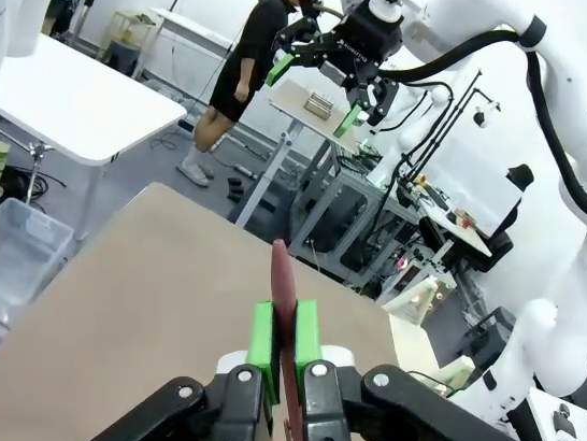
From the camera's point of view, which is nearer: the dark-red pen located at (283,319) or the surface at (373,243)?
The dark-red pen located at (283,319) is closer to the camera.
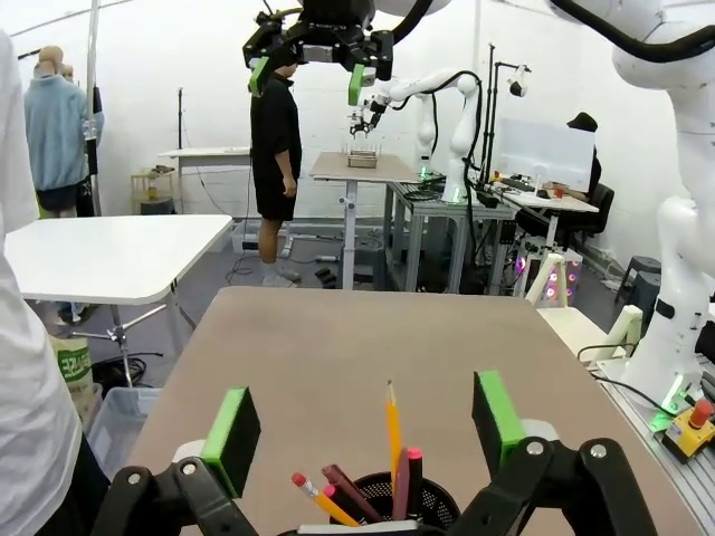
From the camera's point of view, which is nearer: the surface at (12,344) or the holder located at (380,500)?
The holder located at (380,500) is closer to the camera.
